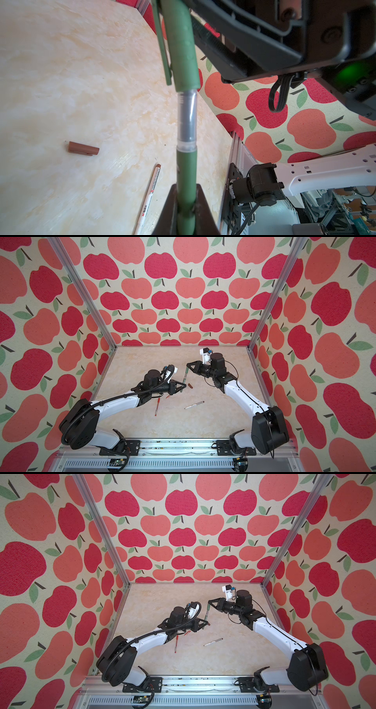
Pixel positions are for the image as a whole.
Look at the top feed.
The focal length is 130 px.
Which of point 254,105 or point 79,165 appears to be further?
point 254,105

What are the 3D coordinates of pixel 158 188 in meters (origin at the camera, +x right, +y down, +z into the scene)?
(-0.057, 0.143, 0.272)

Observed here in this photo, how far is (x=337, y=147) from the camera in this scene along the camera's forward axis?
21.36 inches

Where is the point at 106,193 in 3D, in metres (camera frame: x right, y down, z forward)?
(-0.127, 0.118, 0.210)

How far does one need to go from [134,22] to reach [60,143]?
496mm

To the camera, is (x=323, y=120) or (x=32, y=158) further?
(x=323, y=120)

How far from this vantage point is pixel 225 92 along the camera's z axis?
0.63 metres

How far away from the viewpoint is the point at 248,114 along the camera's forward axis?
631mm

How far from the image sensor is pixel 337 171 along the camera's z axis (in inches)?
10.85

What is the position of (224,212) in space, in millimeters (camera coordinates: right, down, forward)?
(107, 248, 358)

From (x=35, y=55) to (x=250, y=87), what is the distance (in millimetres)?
654

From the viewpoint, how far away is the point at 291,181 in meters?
0.32

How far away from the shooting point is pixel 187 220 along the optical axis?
0.240ft

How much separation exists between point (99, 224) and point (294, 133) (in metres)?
0.73

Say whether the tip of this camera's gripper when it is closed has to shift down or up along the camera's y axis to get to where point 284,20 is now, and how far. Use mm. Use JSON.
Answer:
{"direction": "up", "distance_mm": 94}

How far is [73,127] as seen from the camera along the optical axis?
0.22 m

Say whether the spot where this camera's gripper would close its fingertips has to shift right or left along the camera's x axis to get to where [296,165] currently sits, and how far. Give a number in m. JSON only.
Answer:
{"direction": "right", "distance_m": 0.280}

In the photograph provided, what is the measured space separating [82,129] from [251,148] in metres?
0.71

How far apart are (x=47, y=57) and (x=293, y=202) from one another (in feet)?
3.76

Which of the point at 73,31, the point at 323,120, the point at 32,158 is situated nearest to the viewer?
the point at 32,158

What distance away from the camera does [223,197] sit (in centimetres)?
39.3

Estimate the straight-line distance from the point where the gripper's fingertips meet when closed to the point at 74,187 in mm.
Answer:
192

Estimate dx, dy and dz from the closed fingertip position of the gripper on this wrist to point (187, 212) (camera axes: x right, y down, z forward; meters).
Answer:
(0.001, 0.000, -0.023)

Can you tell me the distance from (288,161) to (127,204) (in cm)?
73.9

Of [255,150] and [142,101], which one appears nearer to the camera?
[142,101]

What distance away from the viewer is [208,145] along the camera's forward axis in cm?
47.0

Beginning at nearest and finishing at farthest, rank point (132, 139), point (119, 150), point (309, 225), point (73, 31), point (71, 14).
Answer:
point (119, 150), point (132, 139), point (73, 31), point (71, 14), point (309, 225)
